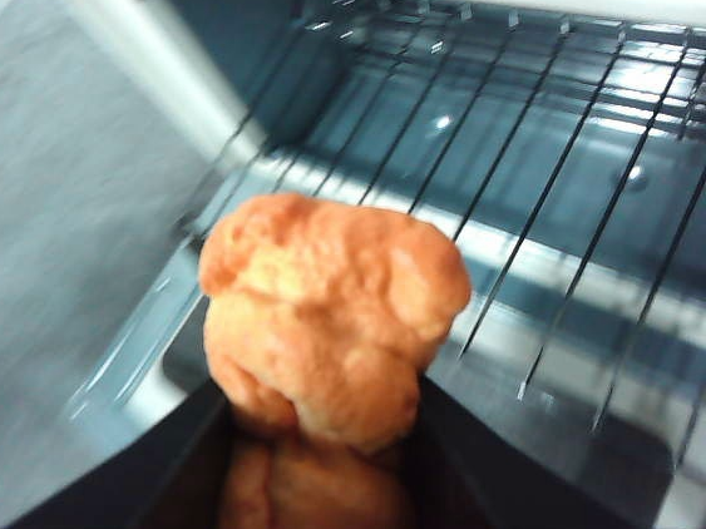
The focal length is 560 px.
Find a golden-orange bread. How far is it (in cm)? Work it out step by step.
Pixel: (292, 492)
Opposite edges: (222, 492), (405, 492)
Size in pixels = 405 − 222 = 183 px
Real size ≈ 3.0 cm
Distance from the camera = focal length × real size / size in pixels = 560 × 3.0 / 183 = 9.2 cm
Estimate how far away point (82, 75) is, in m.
0.548
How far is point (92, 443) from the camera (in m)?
0.346
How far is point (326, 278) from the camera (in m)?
0.094
